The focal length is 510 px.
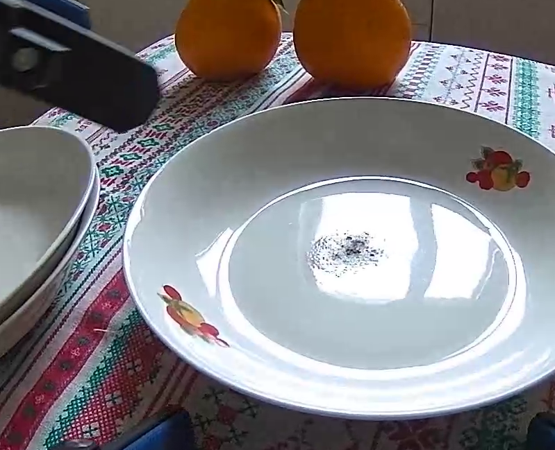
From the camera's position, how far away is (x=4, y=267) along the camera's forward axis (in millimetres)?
227

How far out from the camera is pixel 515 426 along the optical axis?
139 mm

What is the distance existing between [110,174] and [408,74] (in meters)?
0.22

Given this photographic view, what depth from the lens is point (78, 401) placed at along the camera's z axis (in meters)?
0.16

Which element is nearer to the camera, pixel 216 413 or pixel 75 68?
pixel 75 68

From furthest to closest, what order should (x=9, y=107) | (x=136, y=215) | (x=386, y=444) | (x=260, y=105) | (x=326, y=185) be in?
(x=9, y=107) > (x=260, y=105) > (x=326, y=185) > (x=136, y=215) > (x=386, y=444)

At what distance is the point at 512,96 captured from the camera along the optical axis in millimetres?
340

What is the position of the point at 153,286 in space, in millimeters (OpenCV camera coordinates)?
(-41, 19, 167)

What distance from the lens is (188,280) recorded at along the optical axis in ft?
0.61

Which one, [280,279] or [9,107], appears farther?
[9,107]

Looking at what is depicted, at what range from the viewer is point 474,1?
859 mm

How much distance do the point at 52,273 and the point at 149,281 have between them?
3.8cm

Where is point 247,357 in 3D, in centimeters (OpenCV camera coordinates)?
(-1.0, 4.1, 15.9)

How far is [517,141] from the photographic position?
8.55 inches

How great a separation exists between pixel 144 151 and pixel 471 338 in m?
0.22

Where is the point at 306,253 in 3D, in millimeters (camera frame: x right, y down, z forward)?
(12, 12, 212)

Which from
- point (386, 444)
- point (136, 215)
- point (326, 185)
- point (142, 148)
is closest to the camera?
point (386, 444)

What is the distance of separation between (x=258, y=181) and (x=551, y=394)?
0.504ft

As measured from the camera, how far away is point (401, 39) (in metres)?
0.32

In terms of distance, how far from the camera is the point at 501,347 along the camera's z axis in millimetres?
154

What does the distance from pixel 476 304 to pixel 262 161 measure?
4.62 inches

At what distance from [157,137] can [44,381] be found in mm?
182

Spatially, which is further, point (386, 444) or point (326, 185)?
point (326, 185)
